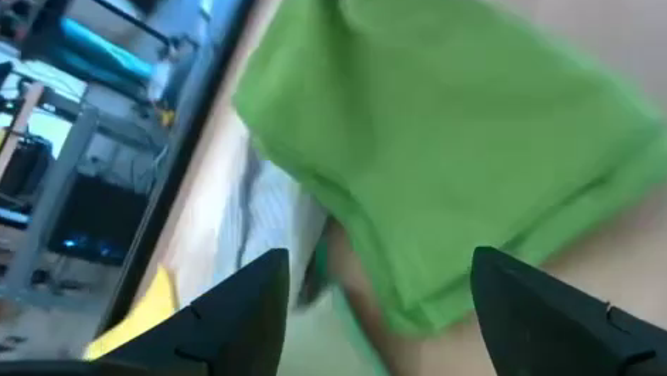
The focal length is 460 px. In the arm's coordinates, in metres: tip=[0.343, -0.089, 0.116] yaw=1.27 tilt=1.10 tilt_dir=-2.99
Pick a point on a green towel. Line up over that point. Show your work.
Green towel: pixel (460, 136)
Where the gripper would land: (558, 366)
Error right in the image ≈ -0.005 m
Error up in the image ≈ 0.101 m
Image right, in the arm's axes = (cos(yaw), sin(yaw)) = (cos(1.27), sin(1.27)) = (0.296, 0.955)
Image up, in the arm's axes = (-sin(yaw), cos(yaw)) = (-0.955, 0.296)
Move = error right * image right + error up * image up = -0.005 * (0.296, 0.955) + 0.101 * (-0.955, 0.296) = (-0.098, 0.025) m
Goal = tip + move = (0.343, -0.089) + (-0.098, 0.025) = (0.245, -0.064) m
Distance to move = sqrt((-0.098)^2 + 0.025^2) = 0.101 m
Already lined up (within 0.02 m)? 0.101 >= 0.02, so no
